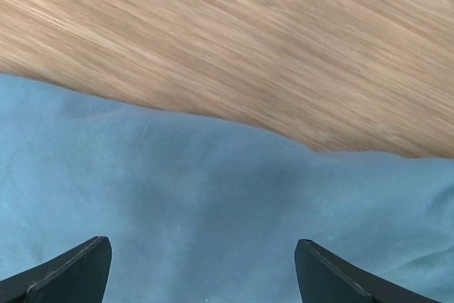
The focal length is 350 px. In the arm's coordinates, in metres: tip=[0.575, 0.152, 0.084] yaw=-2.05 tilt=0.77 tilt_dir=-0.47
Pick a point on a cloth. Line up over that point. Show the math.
Cloth: at (34, 168)
Spot straight below the gripper: (202, 227)
Gap right in the image ≈ -0.095 m
Gap up in the image ≈ 0.032 m
Image right, in the arm's axes = (cos(yaw), sin(yaw)) = (cos(-2.05), sin(-2.05)) = (-0.461, -0.887)
Image up, in the arm's axes = (-sin(yaw), cos(yaw)) = (0.887, -0.461)
Move = gap right × image right + gap up × image up = -0.095 × (-0.461, -0.887) + 0.032 × (0.887, -0.461) = (0.072, 0.070) m
New position = tip + move = (0.575, 0.152) + (0.072, 0.070) = (0.647, 0.222) m
Length of the move = √(0.072² + 0.070²) = 0.100 m
Lined up before the move (within 0.02 m)? 0.100 ≥ 0.02, so no
